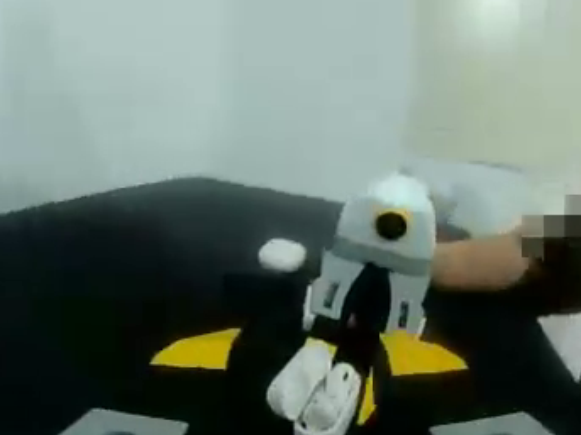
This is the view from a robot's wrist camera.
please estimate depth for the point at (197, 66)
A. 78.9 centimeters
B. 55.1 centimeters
A
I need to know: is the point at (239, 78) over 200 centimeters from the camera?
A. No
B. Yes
A
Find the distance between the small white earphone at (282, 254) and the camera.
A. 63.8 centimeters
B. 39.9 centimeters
B
